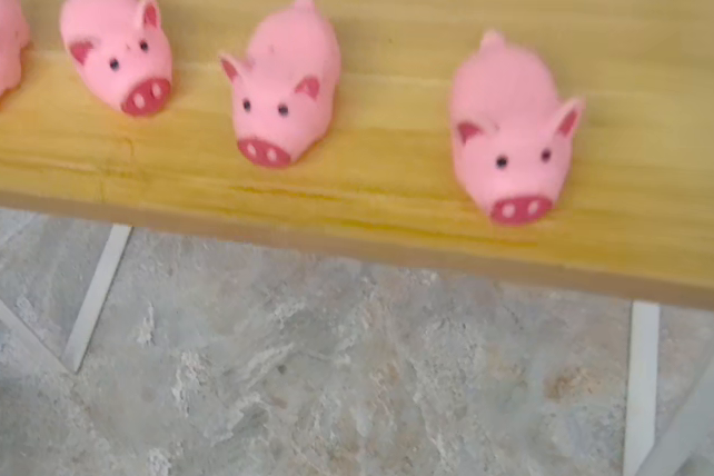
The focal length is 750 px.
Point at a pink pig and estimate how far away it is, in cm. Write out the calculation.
Pixel: (513, 124)
Endpoints: (488, 216), (529, 50)
Size in pixels = √((529 − 488)² + (216 − 50)²) = 171 px
Actual size ≈ 4.5 cm
Depth = focal length × actual size ÷ size in pixels = 750 × 4.5 ÷ 171 = 19.7 cm
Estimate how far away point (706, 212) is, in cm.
20.2
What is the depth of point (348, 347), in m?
0.386
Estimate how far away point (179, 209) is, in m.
0.236
